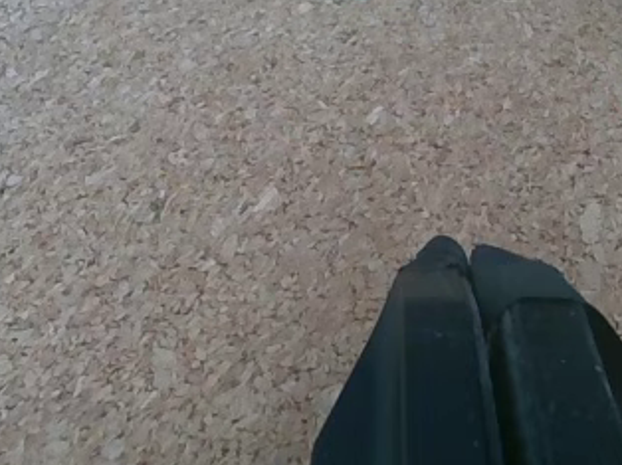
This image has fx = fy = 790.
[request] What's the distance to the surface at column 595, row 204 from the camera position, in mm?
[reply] 114 mm
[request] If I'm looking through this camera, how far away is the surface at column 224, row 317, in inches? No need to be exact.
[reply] 4 in
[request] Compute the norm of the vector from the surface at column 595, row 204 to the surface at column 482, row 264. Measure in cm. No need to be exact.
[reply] 3 cm
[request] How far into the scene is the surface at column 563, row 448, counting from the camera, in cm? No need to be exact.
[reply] 6 cm
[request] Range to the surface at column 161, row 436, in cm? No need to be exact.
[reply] 10 cm
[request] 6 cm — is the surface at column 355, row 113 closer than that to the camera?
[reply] no
